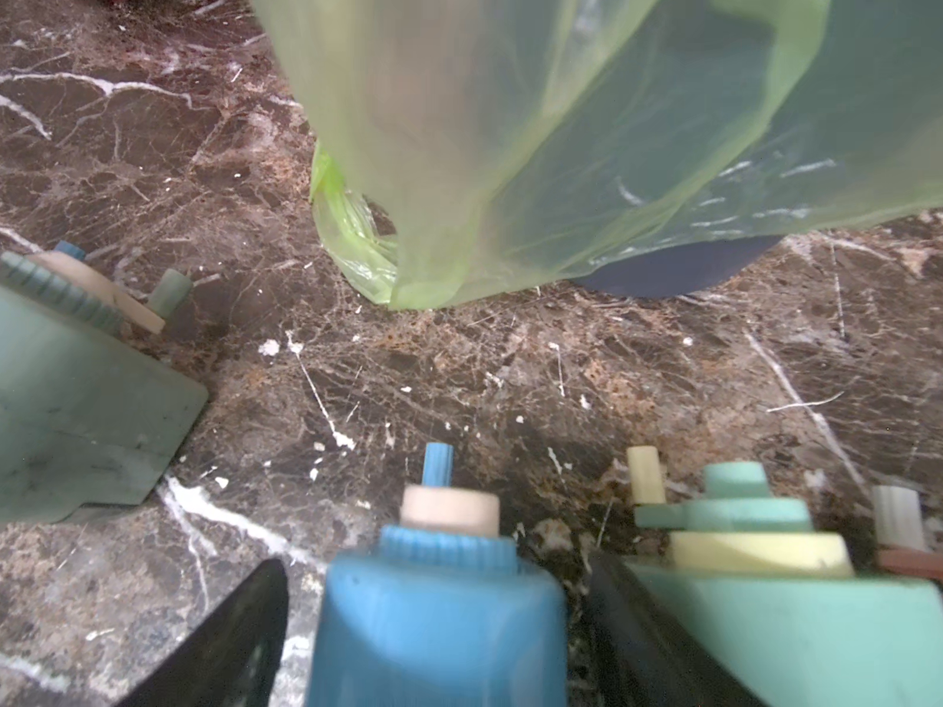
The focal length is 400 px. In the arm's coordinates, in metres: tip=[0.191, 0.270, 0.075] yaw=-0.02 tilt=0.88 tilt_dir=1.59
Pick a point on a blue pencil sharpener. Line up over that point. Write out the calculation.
Blue pencil sharpener: pixel (438, 617)
Going straight down, the gripper lands at: (441, 577)
Error right in the picture ≈ 0.001 m
Error up in the picture ≈ -0.004 m
Picture right, in the arm's axes = (cos(yaw), sin(yaw)) = (cos(-0.02), sin(-0.02)) = (1.000, -0.020)
Picture up, in the arm's axes = (-sin(yaw), cos(yaw)) = (0.020, 1.000)
Move = error right × picture right + error up × picture up = 0.001 × (1.000, -0.020) + (-0.004) × (0.020, 1.000) = (0.001, -0.004) m
Goal = tip + move = (0.191, 0.270) + (0.001, -0.004) = (0.192, 0.266) m
Length of the move = √(0.001² + (-0.004)²) = 0.004 m
Lined up before moving (within 0.02 m)? 0.004 < 0.02, so yes
